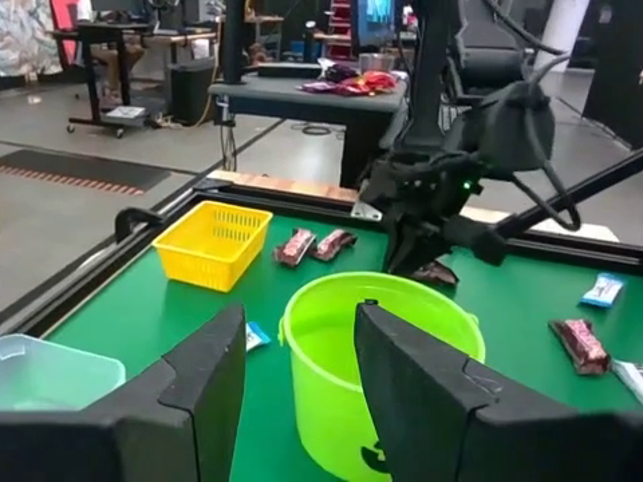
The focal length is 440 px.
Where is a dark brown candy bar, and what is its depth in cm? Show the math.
Position in the image: (572, 330)
Opposite edges: (567, 320), (599, 374)
Size in pixels = √((599 - 567)² + (374 - 320)²) = 63 px
Real size ≈ 6.6 cm
Distance from the camera = focal length × real size / size in pixels = 440 × 6.6 / 63 = 46.1 cm
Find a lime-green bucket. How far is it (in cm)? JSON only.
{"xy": [316, 330], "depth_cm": 38.8}
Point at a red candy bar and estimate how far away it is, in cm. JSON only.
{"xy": [290, 253], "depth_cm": 60.2}
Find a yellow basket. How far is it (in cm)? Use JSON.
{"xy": [221, 222], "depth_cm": 66.3}
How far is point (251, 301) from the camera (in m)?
0.538
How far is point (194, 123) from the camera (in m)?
4.656
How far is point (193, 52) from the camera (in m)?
5.004
